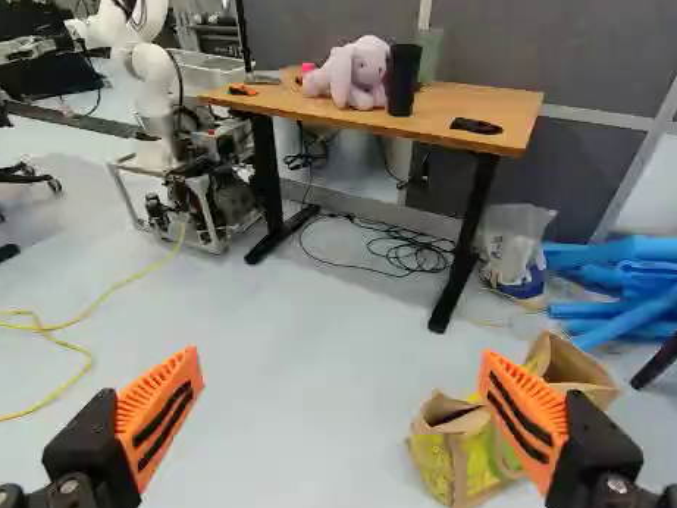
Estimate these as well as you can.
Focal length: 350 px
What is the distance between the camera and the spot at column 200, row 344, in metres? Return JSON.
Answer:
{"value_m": 1.26}
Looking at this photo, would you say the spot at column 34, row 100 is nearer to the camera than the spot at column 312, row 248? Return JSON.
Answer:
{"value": false}
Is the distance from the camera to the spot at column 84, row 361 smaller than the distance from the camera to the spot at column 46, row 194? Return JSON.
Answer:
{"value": true}
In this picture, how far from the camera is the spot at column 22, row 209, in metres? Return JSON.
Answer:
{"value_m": 2.07}
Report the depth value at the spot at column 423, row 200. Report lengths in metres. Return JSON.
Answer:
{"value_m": 1.75}
